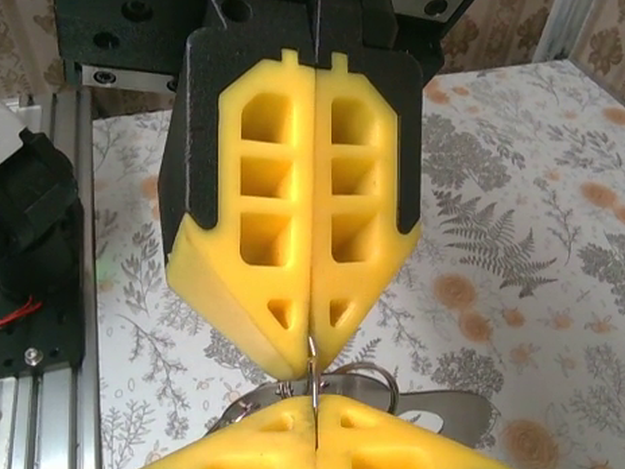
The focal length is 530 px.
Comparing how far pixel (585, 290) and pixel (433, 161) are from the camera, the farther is pixel (433, 161).
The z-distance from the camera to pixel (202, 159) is 0.097 meters.
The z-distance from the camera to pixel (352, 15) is 0.112 meters.
